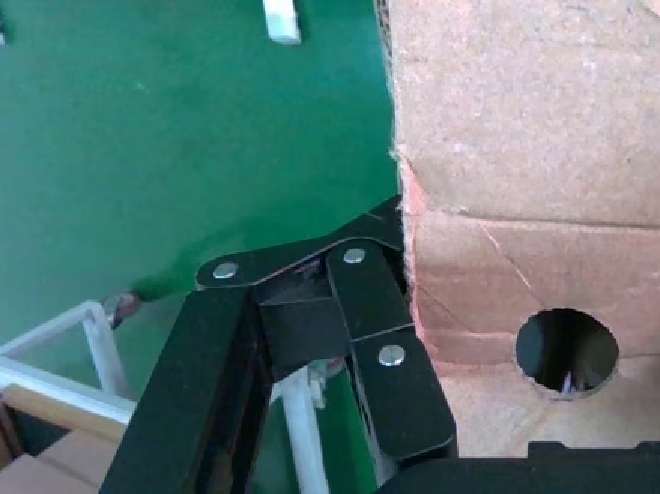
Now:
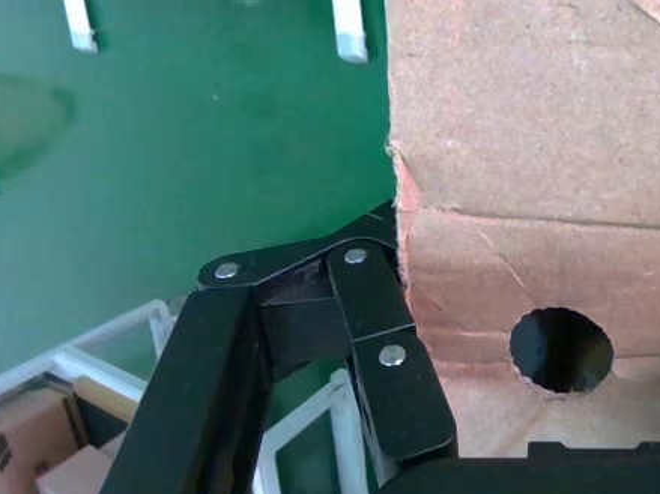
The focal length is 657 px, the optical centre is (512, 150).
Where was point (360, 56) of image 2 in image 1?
[292, 37]
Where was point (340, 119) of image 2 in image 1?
[274, 102]
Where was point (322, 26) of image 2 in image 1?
[250, 7]
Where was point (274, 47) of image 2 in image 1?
[199, 31]
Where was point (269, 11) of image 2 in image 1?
out of view
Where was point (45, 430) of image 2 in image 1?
out of view
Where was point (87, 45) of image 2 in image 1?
out of view
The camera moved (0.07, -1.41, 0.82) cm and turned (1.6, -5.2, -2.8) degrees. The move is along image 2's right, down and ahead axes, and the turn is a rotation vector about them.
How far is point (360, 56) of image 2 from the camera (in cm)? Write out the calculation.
Same point in image 1: (292, 37)
Lens distortion: small
Corrected for the turn = (292, 37) rotated by (-1.6, 5.2, 2.8) degrees = (362, 50)
Disparity in y = 50 - 56 = -6 px, too small to triangulate
Depth by eye ~ 116.3 cm
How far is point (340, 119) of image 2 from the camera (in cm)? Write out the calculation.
Same point in image 1: (274, 102)
Lens distortion: small
Corrected for the turn = (274, 102) rotated by (-1.6, 5.2, 2.8) degrees = (342, 112)
Disparity in y = 112 - 119 = -7 px, too small to triangulate
Depth by eye ~ 125.4 cm
